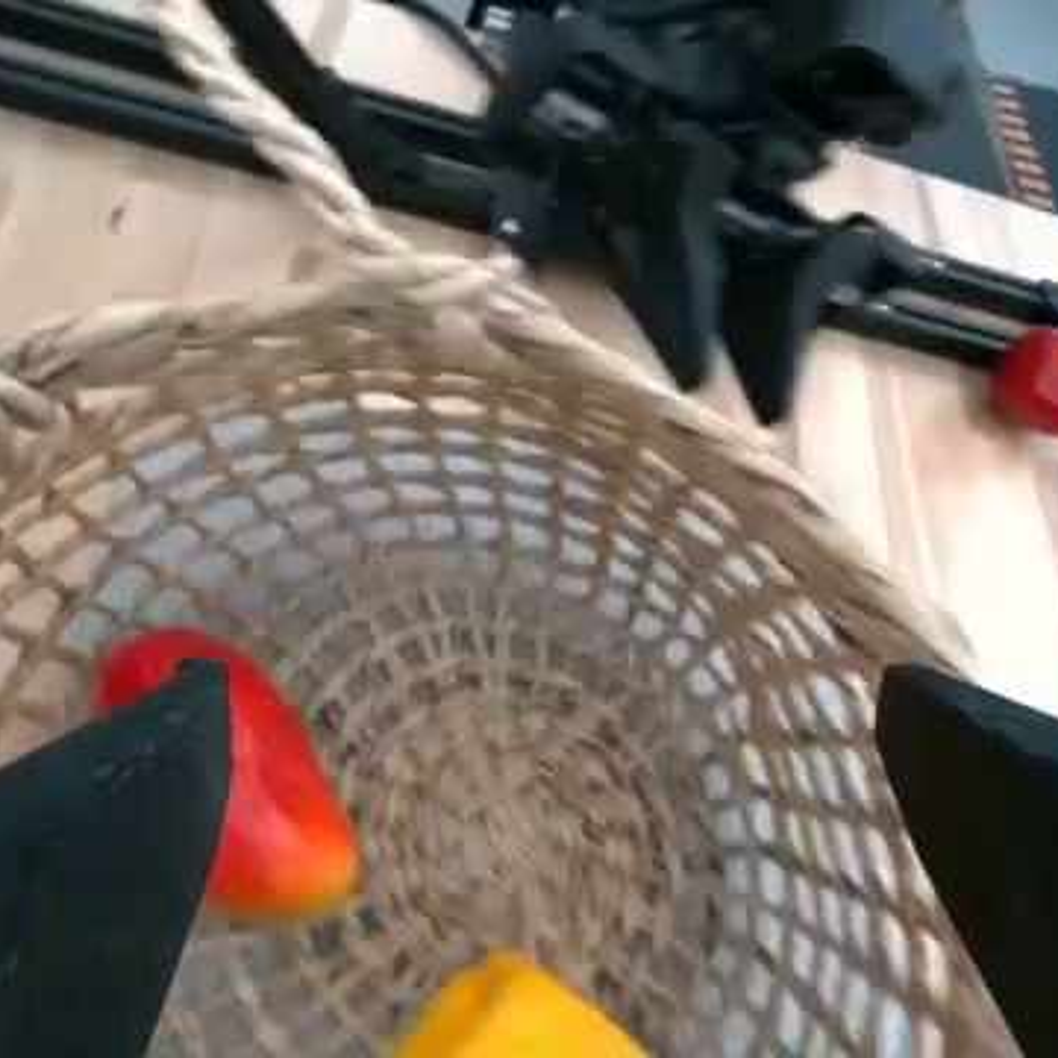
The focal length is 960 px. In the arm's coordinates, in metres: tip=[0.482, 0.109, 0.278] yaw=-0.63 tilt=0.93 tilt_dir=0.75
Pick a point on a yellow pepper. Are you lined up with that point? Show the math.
Yellow pepper: at (504, 1012)
Where the gripper would land if lowered vertically: (315, 981)
Error right in the image ≈ 0.054 m
Error up in the image ≈ -0.014 m
Image right, in the arm's axes = (cos(yaw), sin(yaw)) = (cos(-0.63), sin(-0.63)) = (0.808, -0.589)
Image up, in the arm's axes = (-sin(yaw), cos(yaw)) = (0.589, 0.808)
Move = error right · image right + error up · image up = 0.054 · (0.808, -0.589) + (-0.014) · (0.589, 0.808) = (0.035, -0.043) m
Target = tip + move = (0.482, 0.109) + (0.035, -0.043) = (0.517, 0.066) m
Distance to move = √(0.035² + (-0.043)²) = 0.055 m
Lined up (within 0.02 m)? 0.055 ≥ 0.02, so no
